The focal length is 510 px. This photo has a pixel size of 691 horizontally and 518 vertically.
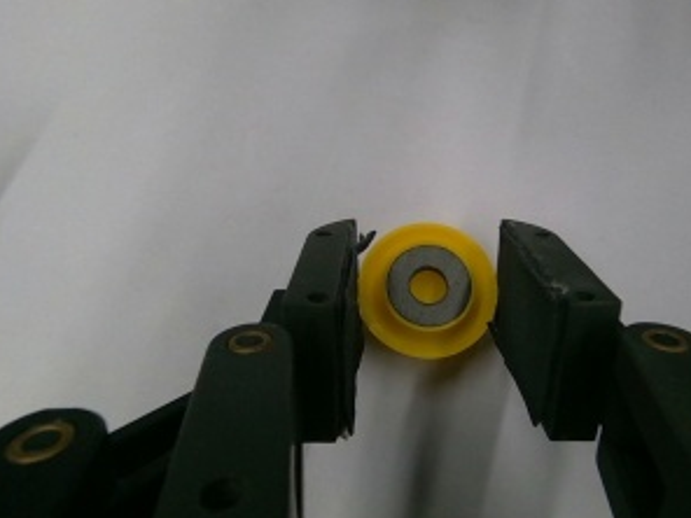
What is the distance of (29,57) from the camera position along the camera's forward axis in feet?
0.49

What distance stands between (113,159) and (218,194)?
0.099 feet

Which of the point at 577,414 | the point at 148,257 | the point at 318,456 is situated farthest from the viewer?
the point at 148,257

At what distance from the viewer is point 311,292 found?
7.7 cm

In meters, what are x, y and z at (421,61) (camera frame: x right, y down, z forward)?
(0.021, -0.055, 0.140)

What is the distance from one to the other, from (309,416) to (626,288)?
80mm

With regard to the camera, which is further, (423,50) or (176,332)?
(423,50)

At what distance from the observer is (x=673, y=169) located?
12.2 cm

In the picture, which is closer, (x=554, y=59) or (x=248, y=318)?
(x=248, y=318)

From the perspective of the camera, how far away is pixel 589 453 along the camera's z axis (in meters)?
0.10

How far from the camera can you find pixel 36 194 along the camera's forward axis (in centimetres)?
13.3

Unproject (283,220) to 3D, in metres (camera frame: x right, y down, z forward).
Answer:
(-0.015, -0.009, 0.125)

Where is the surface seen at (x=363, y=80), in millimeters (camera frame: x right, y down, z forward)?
(5, -49, 139)

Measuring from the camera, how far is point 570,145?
0.13 meters

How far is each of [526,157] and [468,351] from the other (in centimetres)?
5.3

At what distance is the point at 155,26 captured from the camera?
5.98 inches

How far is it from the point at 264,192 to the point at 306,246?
3.9cm

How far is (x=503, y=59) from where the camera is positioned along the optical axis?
13.9 cm

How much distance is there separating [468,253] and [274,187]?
0.06 metres

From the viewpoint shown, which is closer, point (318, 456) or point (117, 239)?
point (318, 456)

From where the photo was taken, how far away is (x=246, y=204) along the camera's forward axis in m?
0.13

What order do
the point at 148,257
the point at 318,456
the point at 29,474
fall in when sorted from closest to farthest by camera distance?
1. the point at 29,474
2. the point at 318,456
3. the point at 148,257

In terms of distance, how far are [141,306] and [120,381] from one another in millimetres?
17
